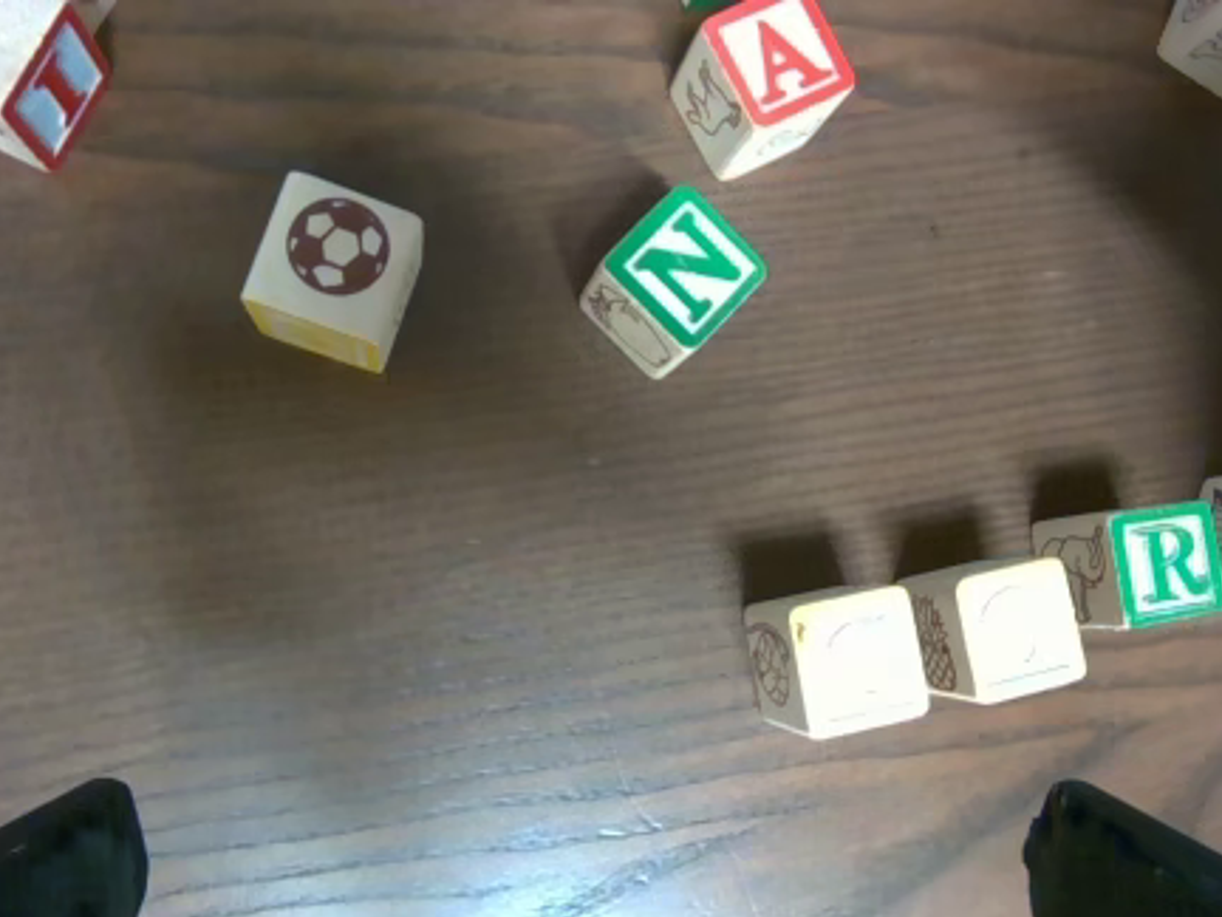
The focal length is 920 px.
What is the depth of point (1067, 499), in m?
0.253
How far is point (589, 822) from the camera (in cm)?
22.3
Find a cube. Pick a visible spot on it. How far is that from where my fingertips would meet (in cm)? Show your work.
Where the fingertips would meet: pixel (569, 836), depth ~ 9.5 cm
Cube: pixel (335, 270), depth ~ 19.3 cm
Ahead = object depth - fingertip depth = 19.3 - 9.5 = 9.8 cm
Right of the fingertips ~ -5.0 cm
Down from the fingertips ~ -8.4 cm
Distance = sqrt(ahead**2 + right**2 + down**2) = sqrt(9.8**2 + (-5.0)**2 + (-8.4)**2) = 13.8 cm
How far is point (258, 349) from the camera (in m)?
0.219
